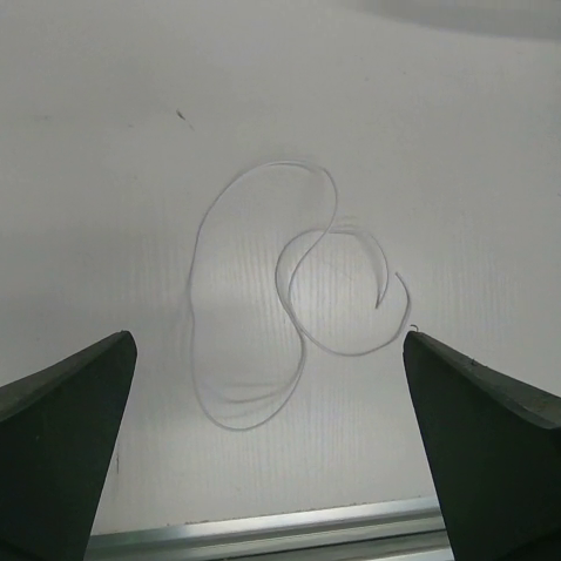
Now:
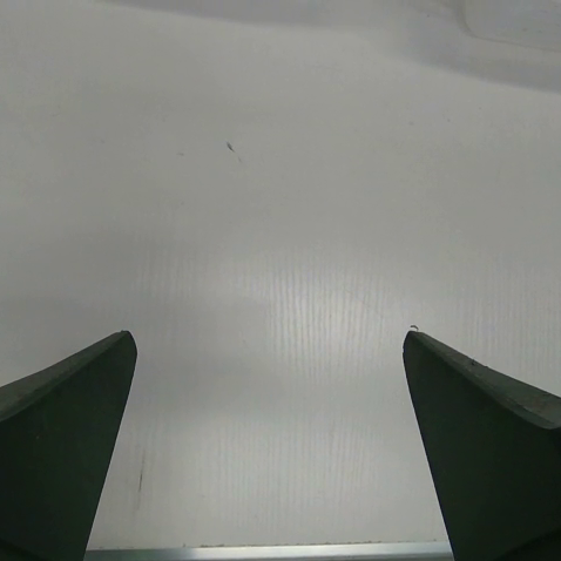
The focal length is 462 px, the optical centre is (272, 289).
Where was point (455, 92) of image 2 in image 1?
[410, 45]
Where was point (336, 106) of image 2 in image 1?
[288, 66]
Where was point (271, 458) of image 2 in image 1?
[250, 430]
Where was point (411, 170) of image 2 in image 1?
[370, 128]
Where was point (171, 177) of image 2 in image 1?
[123, 151]
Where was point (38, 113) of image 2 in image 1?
out of view
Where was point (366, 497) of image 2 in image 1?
[348, 460]
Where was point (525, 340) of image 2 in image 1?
[495, 293]
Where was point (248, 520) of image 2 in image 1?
[231, 493]
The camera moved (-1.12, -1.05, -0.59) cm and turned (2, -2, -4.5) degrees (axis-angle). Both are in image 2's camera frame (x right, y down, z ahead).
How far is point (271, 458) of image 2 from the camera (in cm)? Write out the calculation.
In image 1: (250, 430)
Lens distortion: small
Corrected for the turn = (250, 430) rotated by (-2, 2, 4.5) degrees = (254, 446)
Disparity in x = 254 - 271 = -17 px
Pixels from centre = 254 - 272 = -18 px
Depth = (focal length * move right - pixels from centre * move ahead) / disparity = (462 * (-1.12) - (-18) * (-0.59)) / (-17) = (-517.44 - 10.62) / (-17) = -528.06 / (-17) = 31.1 cm
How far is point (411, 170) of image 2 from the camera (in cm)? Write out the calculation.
In image 1: (370, 128)
Lens distortion: small
Corrected for the turn = (370, 128) rotated by (-2, 2, 4.5) degrees = (397, 153)
Disparity in y = 153 - 170 = -17 px
Pixels from centre = 153 - 289 = -136 px
Depth = (focal length * move down - pixels from centre * move ahead) / disparity = (462 * (-1.05) - (-136) * (-0.59)) / (-17) = (-485.1 - 80.24) / (-17) = -565.34 / (-17) = 33.3 cm
